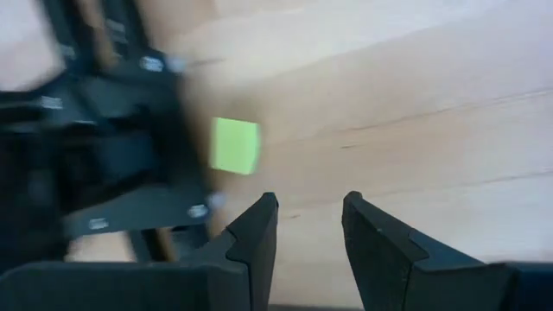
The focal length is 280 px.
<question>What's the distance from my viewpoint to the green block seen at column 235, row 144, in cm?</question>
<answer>I'd say 18.9 centimetres.</answer>
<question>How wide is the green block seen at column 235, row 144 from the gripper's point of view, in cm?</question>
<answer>Roughly 3.5 centimetres.</answer>
